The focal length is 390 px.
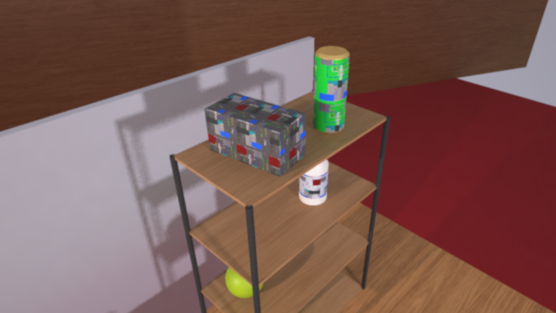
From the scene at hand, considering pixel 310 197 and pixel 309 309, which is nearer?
pixel 310 197

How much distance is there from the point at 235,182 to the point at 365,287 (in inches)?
22.15

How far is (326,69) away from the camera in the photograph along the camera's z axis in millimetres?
587

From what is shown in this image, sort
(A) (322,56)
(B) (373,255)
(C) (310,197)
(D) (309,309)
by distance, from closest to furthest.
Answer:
(A) (322,56), (C) (310,197), (D) (309,309), (B) (373,255)

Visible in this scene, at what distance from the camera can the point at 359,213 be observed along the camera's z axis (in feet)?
3.868

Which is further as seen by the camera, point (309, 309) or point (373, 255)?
point (373, 255)

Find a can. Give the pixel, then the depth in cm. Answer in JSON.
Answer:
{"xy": [330, 88], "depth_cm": 60.3}

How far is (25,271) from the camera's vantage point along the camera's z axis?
2.609ft

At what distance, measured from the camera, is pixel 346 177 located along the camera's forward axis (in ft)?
2.650

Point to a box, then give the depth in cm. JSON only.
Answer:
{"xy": [256, 133], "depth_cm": 54.0}

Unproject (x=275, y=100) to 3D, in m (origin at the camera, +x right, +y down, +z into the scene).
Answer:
(-0.007, -0.155, 1.095)

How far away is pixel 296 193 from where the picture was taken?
30.29 inches

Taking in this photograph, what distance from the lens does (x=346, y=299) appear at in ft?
3.036

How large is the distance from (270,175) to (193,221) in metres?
0.563

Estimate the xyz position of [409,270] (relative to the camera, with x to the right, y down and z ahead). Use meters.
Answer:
(0.337, 0.292, 0.996)

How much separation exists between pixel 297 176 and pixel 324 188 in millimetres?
180

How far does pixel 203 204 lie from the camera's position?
1.062 meters

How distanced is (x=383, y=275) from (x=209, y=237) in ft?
1.698

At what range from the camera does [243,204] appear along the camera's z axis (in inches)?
20.10
